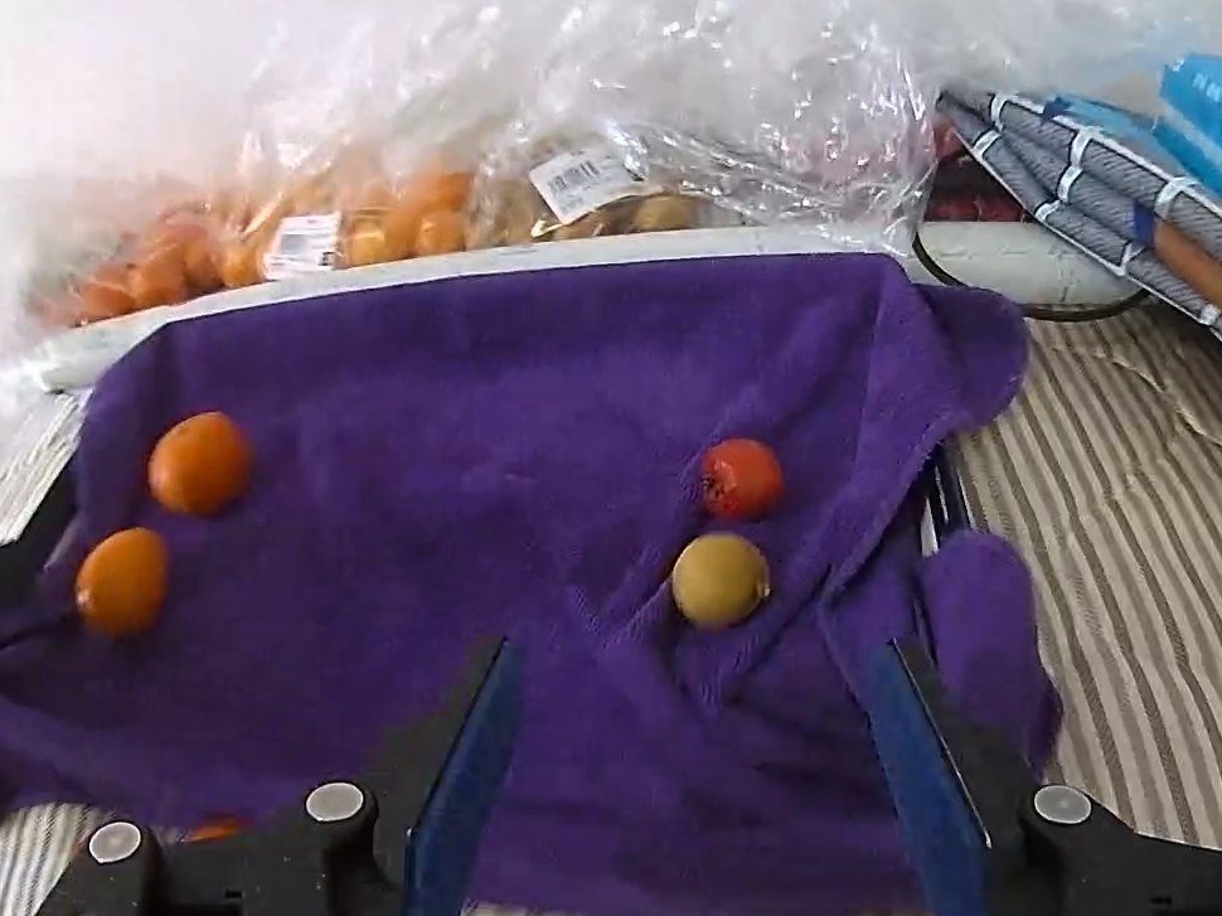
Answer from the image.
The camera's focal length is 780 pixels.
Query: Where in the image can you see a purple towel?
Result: (478, 403)
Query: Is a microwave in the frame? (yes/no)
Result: no
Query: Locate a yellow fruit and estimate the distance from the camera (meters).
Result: (716, 582), 0.19 m
